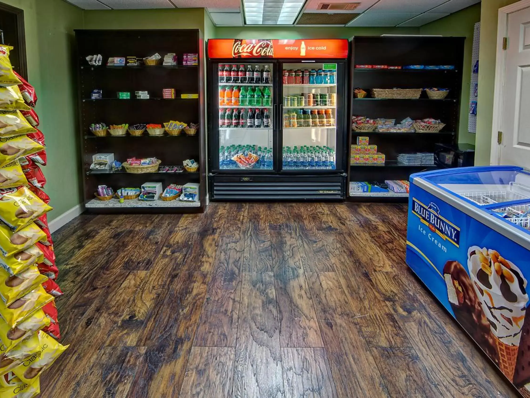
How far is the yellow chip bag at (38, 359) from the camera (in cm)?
207.8
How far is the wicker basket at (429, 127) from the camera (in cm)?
598.8
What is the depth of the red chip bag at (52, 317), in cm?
222.7
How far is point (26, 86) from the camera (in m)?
2.109
